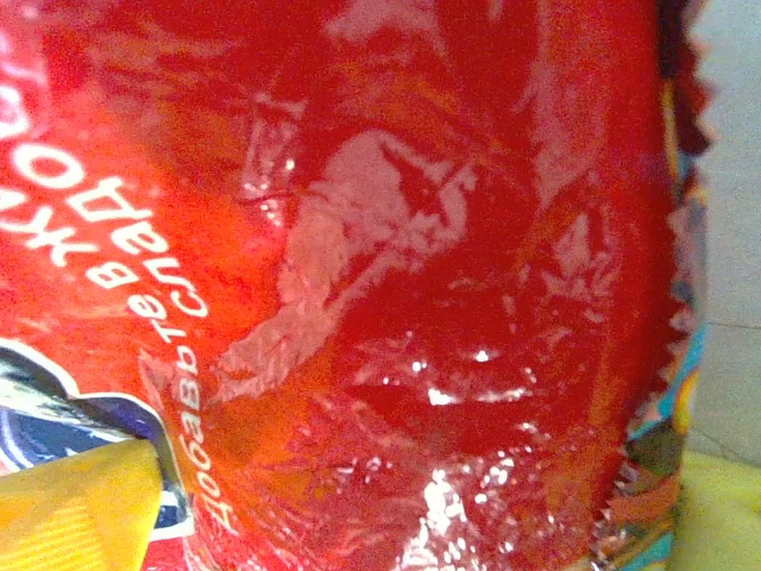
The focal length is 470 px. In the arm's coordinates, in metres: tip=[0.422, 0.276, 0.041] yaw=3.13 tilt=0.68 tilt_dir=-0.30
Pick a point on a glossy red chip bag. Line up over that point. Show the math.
Glossy red chip bag: at (352, 240)
Where the gripper would land: (382, 463)
Error right in the picture ≈ 0.010 m (as if seen from straight overhead; perspective puts the point's pixel left of the landing spot)
Error up in the picture ≈ 0.048 m
Picture right, in the arm's axes = (cos(yaw), sin(yaw)) = (cos(3.13), sin(3.13)) = (-1.000, 0.012)
Picture up, in the arm's axes = (-sin(yaw), cos(yaw)) = (-0.012, -1.000)
Move = error right × picture right + error up × picture up = 0.010 × (-1.000, 0.012) + 0.048 × (-0.012, -1.000) = (-0.011, -0.048) m
Goal = tip + move = (0.422, 0.276) + (-0.011, -0.048) = (0.411, 0.228) m
Distance to move = √((-0.011)² + (-0.048)²) = 0.049 m
Already lined up (within 0.02 m)? 0.049 ≥ 0.02, so no
